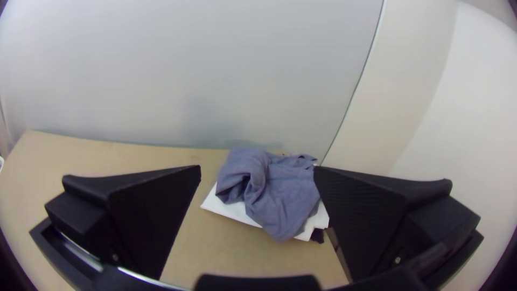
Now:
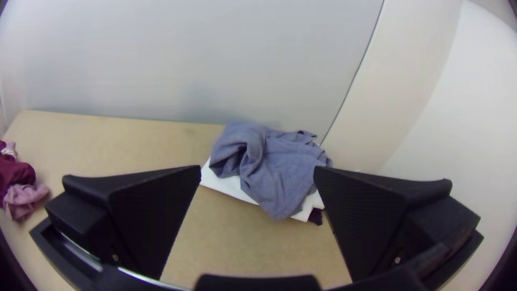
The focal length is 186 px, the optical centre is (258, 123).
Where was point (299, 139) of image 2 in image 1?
[300, 164]
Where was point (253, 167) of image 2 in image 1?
[257, 195]
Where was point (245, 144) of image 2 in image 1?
[248, 174]
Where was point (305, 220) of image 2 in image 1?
[307, 239]
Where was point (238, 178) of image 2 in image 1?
[243, 204]
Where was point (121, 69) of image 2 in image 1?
[125, 96]
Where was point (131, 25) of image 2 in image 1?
[132, 53]
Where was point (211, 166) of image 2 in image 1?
[217, 194]
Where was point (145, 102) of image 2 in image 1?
[150, 128]
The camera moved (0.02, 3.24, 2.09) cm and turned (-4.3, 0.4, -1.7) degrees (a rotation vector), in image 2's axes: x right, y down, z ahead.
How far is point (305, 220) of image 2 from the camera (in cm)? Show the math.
In image 1: (307, 239)
Lens distortion: too large to triangulate
Depth by eye ≈ 33.1 cm
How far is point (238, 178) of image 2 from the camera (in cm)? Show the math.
In image 1: (243, 204)
Lens distortion: too large to triangulate
Depth by eye ≈ 35.7 cm
